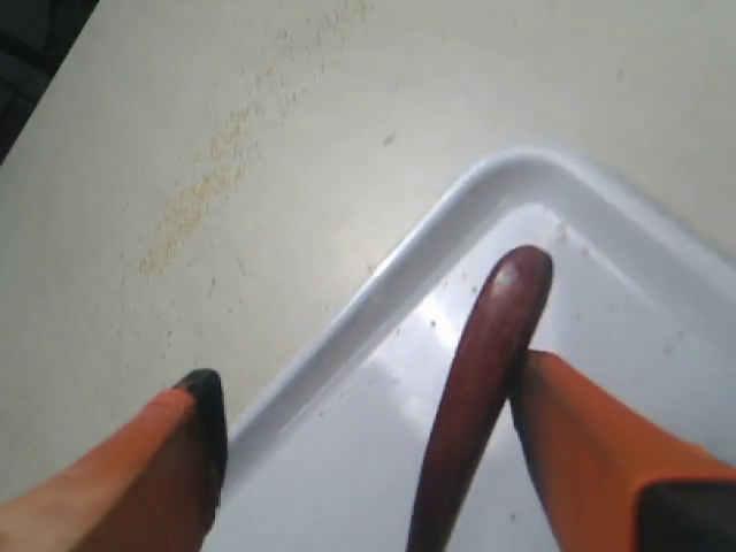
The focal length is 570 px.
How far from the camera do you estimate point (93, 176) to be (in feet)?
1.557

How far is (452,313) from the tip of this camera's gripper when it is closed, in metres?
0.095

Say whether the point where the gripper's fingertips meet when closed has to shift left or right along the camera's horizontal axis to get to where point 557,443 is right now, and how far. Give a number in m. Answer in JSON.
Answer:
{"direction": "right", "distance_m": 0.032}

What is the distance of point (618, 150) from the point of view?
19.2 cm

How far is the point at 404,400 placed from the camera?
0.208 m

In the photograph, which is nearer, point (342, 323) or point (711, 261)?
point (711, 261)

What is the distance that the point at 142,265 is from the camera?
0.368 meters

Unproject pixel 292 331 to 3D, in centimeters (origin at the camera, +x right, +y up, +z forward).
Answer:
(-3.4, -3.6, 25.8)

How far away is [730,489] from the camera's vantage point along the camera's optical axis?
0.070 metres

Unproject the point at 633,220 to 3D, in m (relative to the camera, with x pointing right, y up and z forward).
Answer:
(0.082, 0.010, 0.176)

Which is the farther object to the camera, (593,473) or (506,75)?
(506,75)

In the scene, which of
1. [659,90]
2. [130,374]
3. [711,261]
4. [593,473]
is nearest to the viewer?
[593,473]

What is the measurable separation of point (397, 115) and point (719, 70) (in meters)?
0.131

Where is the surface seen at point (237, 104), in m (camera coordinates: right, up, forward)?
(-0.084, 0.096, 0.369)

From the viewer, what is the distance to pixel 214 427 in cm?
11.1

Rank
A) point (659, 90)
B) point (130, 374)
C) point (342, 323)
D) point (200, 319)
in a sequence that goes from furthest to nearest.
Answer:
point (130, 374) → point (200, 319) → point (342, 323) → point (659, 90)

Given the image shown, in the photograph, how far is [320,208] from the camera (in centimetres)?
27.8

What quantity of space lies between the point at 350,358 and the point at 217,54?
0.281 meters

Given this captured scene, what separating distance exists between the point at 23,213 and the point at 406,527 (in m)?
0.517

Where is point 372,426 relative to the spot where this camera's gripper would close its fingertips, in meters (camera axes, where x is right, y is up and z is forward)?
(0.000, -0.032, 0.093)

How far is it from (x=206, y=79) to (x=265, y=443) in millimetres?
275

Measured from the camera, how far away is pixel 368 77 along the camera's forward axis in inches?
11.54

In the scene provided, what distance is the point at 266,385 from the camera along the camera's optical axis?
0.255m

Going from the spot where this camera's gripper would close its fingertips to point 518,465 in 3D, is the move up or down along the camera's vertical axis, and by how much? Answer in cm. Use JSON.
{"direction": "down", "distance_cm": 3.1}

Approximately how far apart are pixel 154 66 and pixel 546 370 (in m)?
0.469

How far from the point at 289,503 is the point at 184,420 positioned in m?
0.146

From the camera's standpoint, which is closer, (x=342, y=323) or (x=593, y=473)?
(x=593, y=473)
